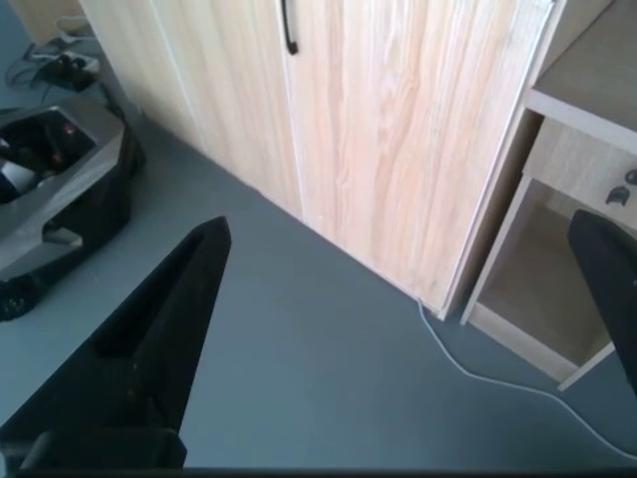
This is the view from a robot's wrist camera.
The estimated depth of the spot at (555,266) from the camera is 106.0 cm.
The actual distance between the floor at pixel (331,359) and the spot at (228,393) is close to 24.5 cm.
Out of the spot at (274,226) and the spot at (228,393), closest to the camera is the spot at (228,393).
